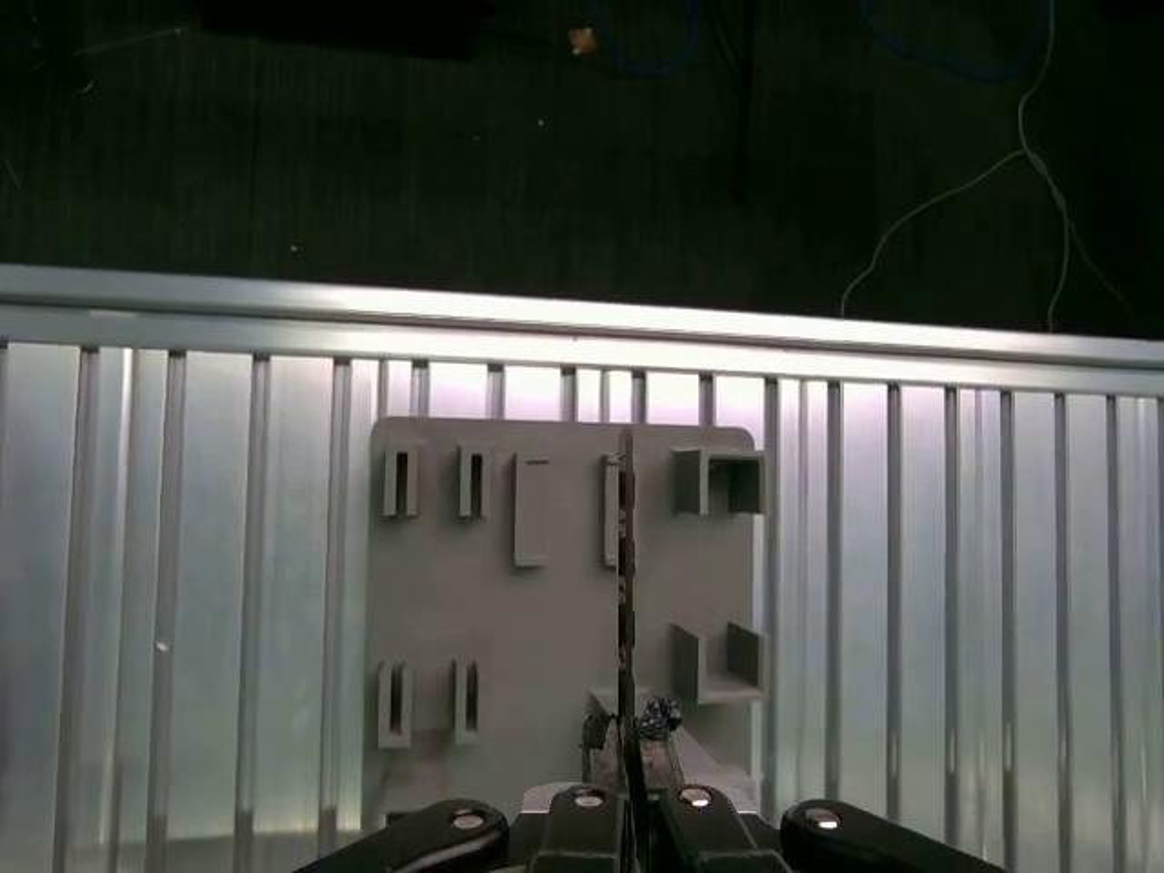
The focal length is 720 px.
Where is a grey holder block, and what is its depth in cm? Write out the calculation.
Pixel: (704, 682)
Opposite edges: (672, 663), (764, 663)
Span in the image = 764 - 672 = 92 px
Real span: about 4.8 cm
Depth = focal length * real span / span in the image = 720 * 4.8 / 92 = 37.6 cm
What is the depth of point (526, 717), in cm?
37.5
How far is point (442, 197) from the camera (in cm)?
118.3
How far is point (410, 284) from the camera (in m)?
1.164
